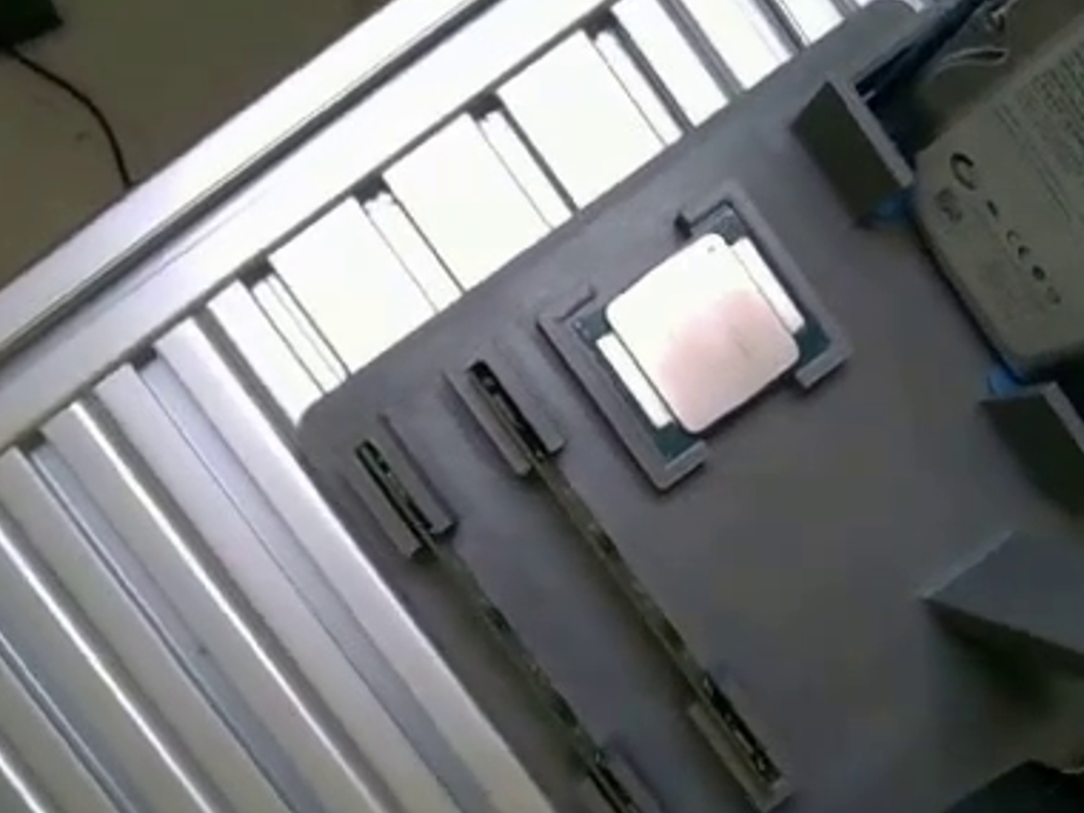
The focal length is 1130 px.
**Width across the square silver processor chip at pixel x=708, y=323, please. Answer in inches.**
1.7

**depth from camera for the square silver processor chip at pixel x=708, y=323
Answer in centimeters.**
29.6

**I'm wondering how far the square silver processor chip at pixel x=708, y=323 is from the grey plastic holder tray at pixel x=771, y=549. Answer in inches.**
2.6

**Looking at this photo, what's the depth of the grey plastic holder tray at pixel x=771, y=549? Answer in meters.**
0.312

